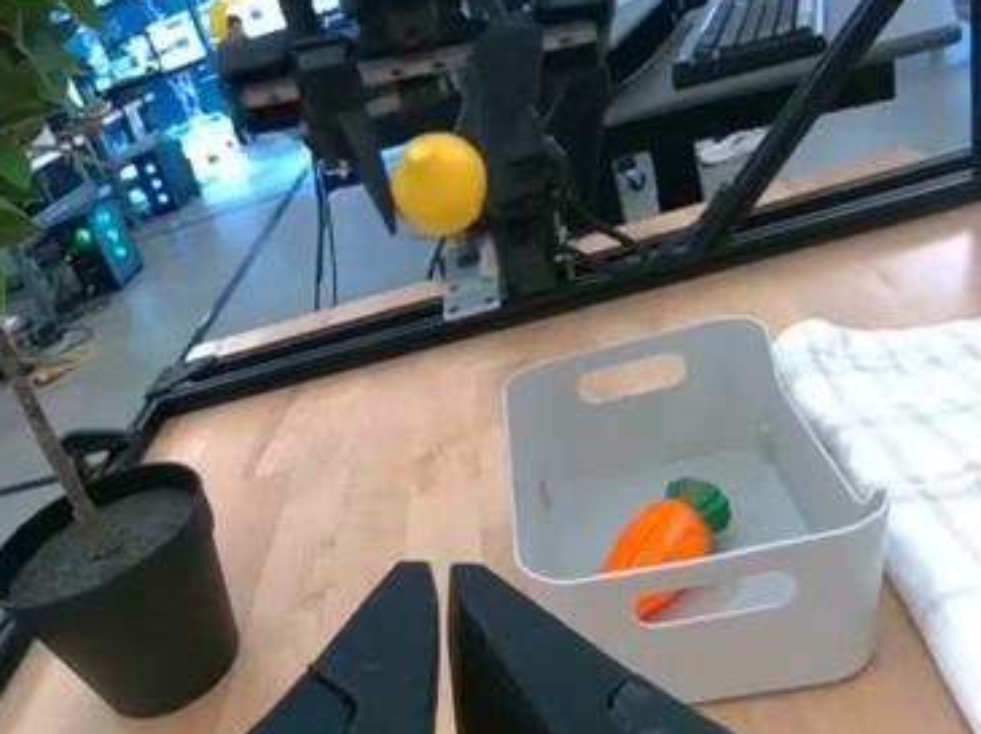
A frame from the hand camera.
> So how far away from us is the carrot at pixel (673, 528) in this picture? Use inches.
15.9 inches
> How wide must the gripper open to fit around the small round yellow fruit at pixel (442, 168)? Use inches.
1.6 inches
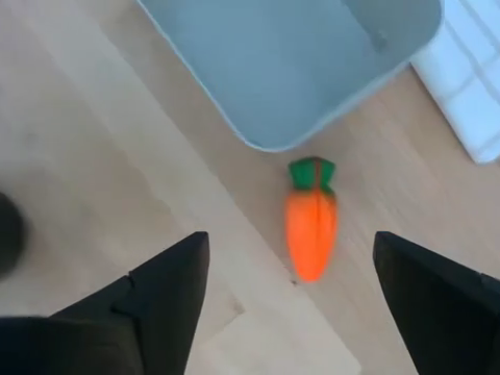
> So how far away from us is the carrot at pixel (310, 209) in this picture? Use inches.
9.2 inches
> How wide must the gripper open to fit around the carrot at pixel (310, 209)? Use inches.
1.4 inches
